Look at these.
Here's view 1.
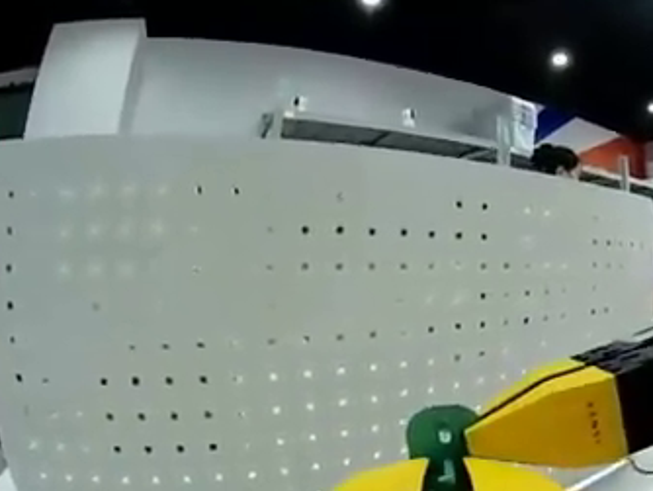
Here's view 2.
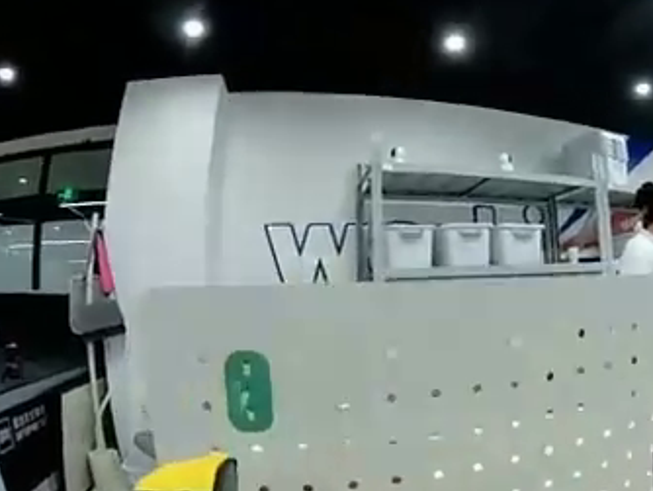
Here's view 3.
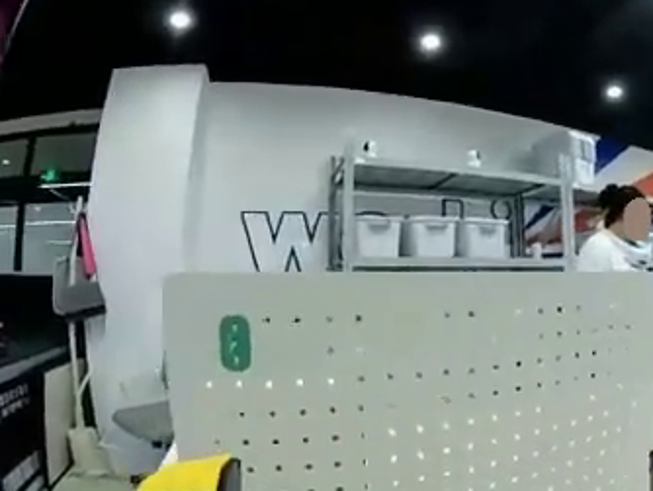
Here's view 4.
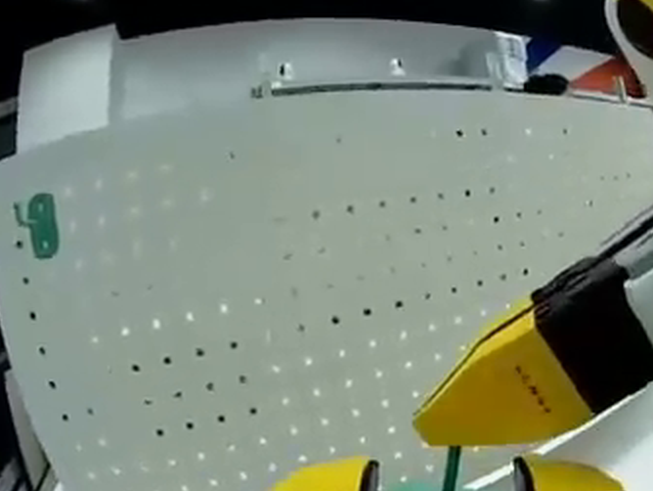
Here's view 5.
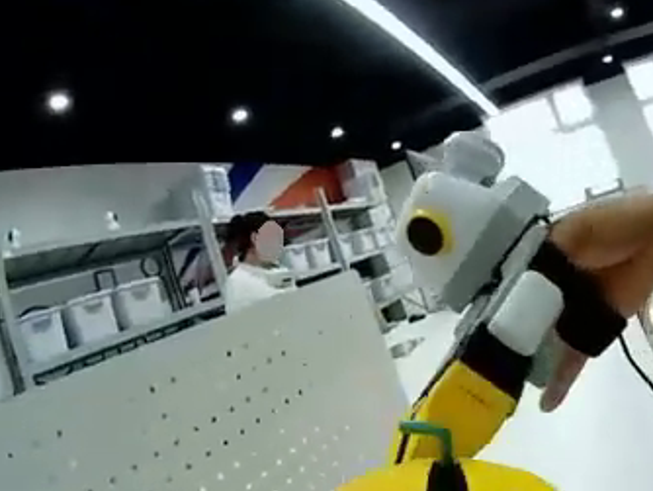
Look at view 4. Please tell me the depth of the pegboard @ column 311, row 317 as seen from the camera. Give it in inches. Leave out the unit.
11.7
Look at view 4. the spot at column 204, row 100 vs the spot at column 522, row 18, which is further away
spot at column 522, row 18
